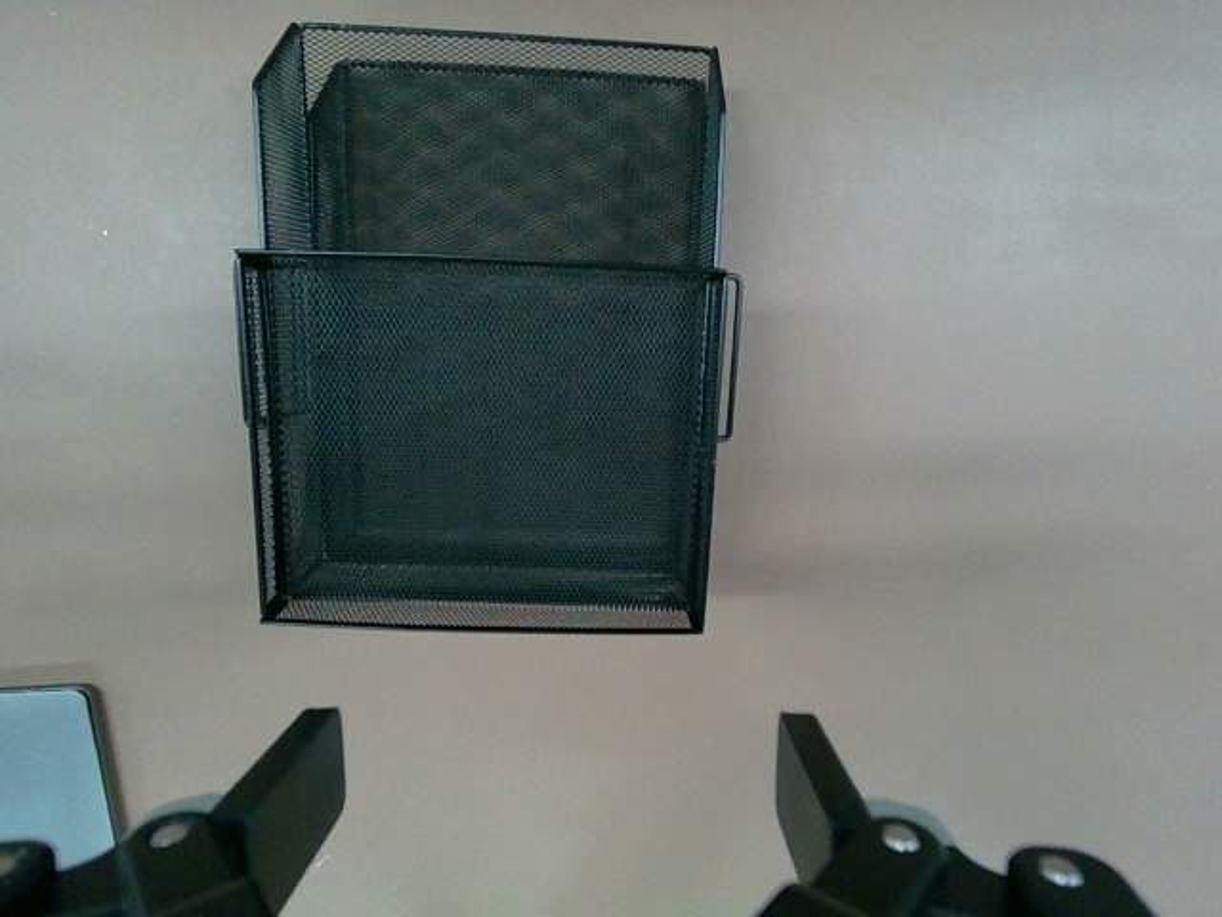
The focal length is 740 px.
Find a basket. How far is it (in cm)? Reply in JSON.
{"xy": [485, 329], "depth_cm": 51.8}
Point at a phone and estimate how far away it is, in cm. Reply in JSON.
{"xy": [58, 791], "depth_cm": 57.7}
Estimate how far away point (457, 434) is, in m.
0.530
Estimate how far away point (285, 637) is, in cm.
56.5
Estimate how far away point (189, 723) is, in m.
0.576
